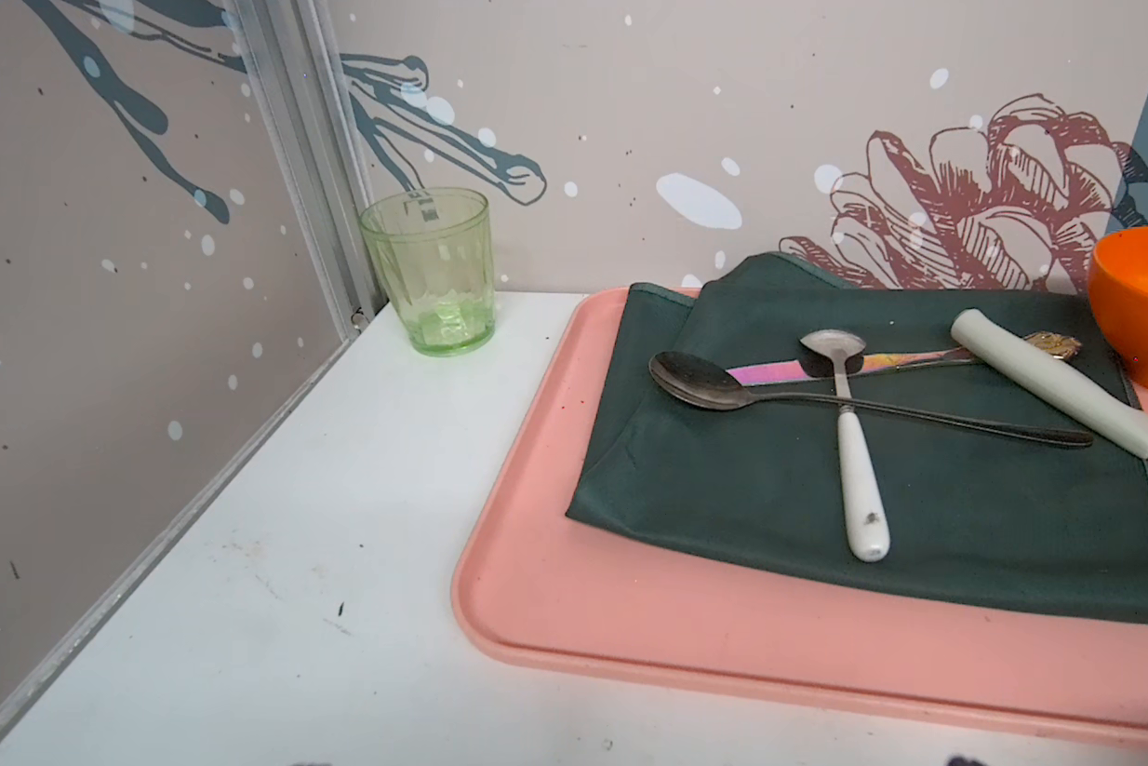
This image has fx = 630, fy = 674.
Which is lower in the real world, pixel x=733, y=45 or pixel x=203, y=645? Pixel x=203, y=645.
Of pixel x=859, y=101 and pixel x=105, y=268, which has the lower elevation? Pixel x=105, y=268.
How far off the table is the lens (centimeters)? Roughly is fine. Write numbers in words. Twenty centimetres.
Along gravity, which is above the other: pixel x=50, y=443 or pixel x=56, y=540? Pixel x=50, y=443.
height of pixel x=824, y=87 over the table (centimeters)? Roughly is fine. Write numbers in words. Eleven centimetres.
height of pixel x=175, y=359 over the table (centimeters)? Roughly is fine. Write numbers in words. Three centimetres.
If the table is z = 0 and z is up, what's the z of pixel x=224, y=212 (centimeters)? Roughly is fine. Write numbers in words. Eight centimetres.
